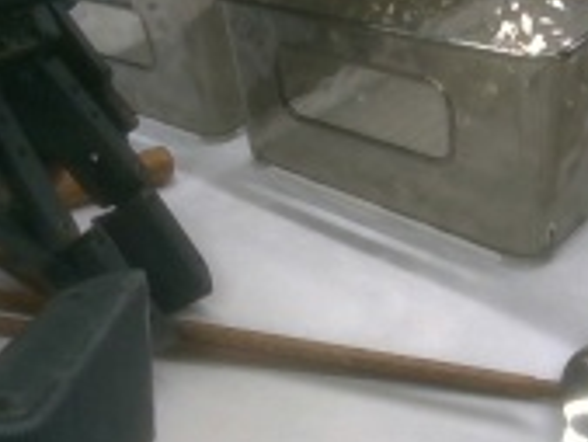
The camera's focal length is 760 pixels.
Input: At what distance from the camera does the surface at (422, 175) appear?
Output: 27.4 cm
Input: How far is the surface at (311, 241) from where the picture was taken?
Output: 29.2 cm
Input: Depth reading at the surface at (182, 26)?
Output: 34.1 cm
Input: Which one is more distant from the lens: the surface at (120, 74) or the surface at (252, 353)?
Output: The surface at (120, 74)
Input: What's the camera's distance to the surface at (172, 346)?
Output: 25.1 cm
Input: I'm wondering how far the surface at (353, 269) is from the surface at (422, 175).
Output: 4.2 cm
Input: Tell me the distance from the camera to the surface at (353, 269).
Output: 27.4 cm
